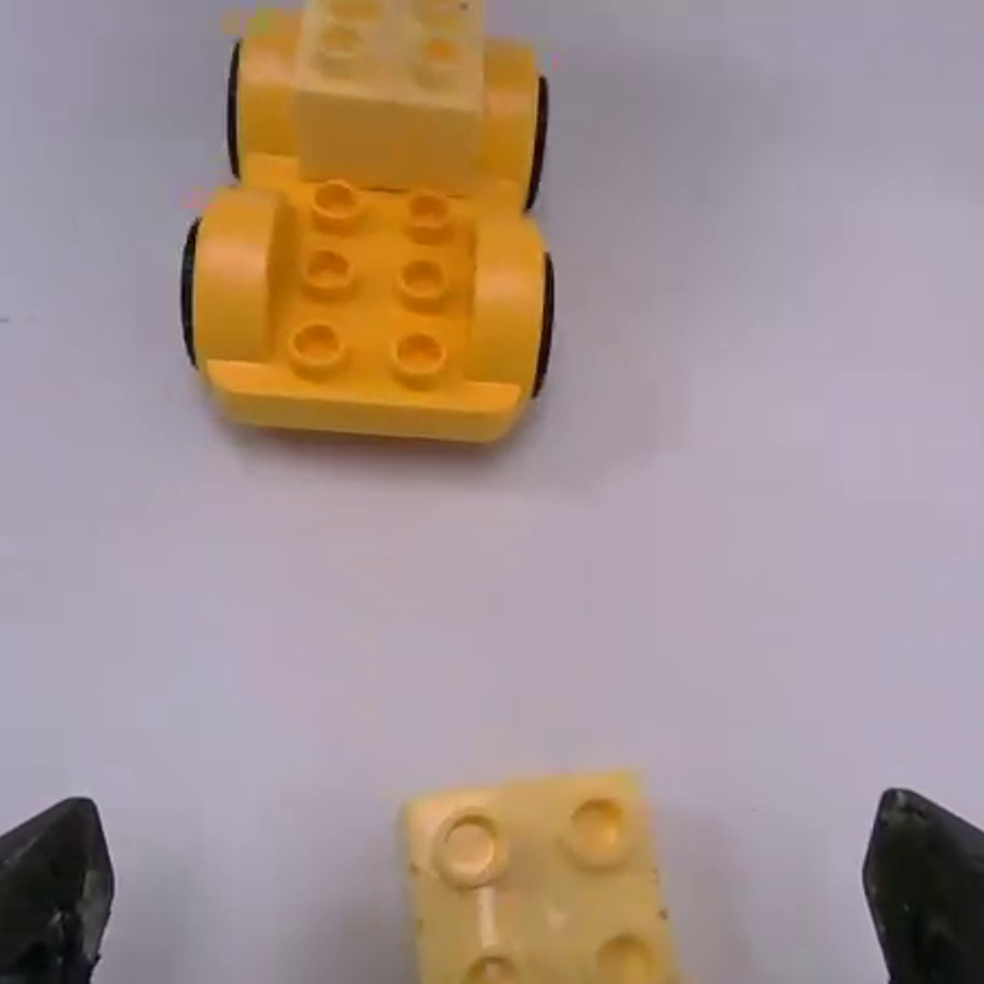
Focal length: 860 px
How far ahead of the fingertips is the orange-yellow toy-brick car at pixel <368, 283>, measured along the gripper's pointing direction? 3.1 in
In the wrist view, how should the gripper be shifted to sit in line with the pale-yellow studded plastic block at pixel <541, 922>? Right: 0.3 in / down: 0.7 in
Per the end effector's camera, does it need to go up or down to point at the orange-yellow toy-brick car at pixel <368, 283>? Up
Which way should the end effector shift to line up with the orange-yellow toy-brick car at pixel <368, 283>, left or right? Left
